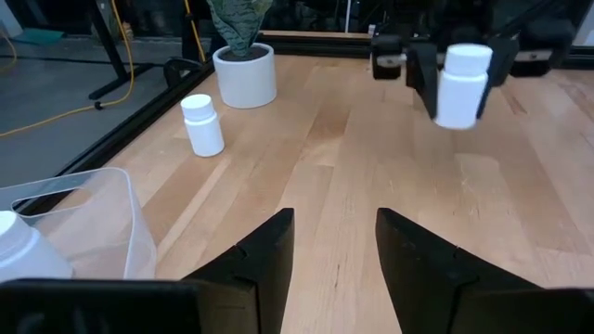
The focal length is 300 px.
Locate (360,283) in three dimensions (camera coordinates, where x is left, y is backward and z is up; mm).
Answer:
(-48, -240, -91)

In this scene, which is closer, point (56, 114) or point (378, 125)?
point (378, 125)

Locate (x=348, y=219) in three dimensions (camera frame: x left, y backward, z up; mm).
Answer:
(-47, -291, -48)

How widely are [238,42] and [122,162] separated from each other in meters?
0.230

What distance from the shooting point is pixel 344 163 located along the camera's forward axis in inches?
14.01

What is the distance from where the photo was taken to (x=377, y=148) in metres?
0.376

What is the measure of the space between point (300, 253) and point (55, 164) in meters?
1.997

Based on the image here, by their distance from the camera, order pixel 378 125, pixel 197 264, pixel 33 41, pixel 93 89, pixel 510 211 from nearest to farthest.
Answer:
pixel 197 264 → pixel 510 211 → pixel 378 125 → pixel 93 89 → pixel 33 41

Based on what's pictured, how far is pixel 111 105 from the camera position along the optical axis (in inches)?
87.28

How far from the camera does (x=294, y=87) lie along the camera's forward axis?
52.1cm

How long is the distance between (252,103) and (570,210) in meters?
0.405

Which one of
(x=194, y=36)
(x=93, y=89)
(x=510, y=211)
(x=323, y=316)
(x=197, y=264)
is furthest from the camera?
(x=93, y=89)

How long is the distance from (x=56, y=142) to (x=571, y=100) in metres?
2.406

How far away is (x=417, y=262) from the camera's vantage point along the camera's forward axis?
2.84 inches

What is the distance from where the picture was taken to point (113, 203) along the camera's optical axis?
1.049 ft

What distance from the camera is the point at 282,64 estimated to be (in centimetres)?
60.8

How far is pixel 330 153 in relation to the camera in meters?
0.373

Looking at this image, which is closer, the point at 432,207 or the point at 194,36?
the point at 432,207

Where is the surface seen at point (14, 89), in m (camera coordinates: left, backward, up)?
(2.400, -2.504, 0.678)

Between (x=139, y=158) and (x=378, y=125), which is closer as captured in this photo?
(x=139, y=158)

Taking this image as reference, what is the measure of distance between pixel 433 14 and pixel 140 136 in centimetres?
40.2

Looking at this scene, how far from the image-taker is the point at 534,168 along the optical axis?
33.7cm

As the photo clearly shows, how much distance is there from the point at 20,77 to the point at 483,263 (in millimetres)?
3776
